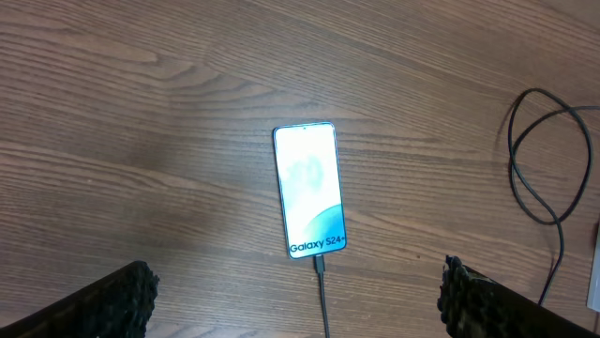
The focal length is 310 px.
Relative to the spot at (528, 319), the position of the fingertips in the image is higher.
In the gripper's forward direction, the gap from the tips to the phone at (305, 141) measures 10.5 in.
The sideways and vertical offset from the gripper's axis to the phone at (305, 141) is 0.2 in to the right and 2.2 in down.
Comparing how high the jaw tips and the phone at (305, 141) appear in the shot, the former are lower.
